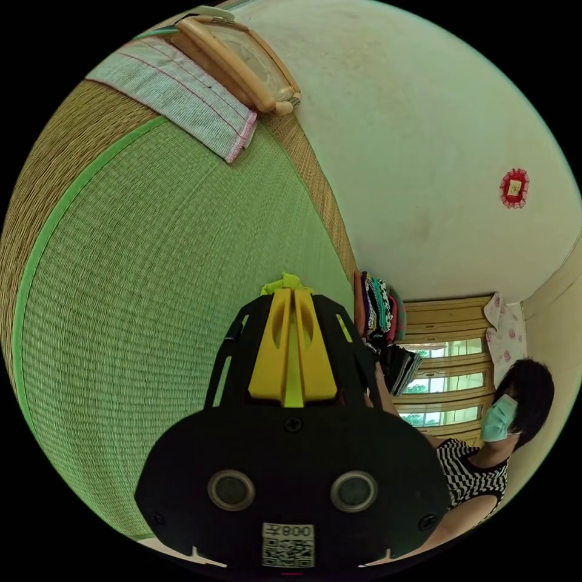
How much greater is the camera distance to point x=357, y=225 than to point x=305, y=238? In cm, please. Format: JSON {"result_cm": 87.9}
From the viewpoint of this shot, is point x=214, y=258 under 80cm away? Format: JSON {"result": true}
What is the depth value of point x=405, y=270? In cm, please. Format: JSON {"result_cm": 222.6}
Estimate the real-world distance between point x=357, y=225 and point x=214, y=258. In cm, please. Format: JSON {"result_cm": 177.4}
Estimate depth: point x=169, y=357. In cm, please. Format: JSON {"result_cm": 27.3}
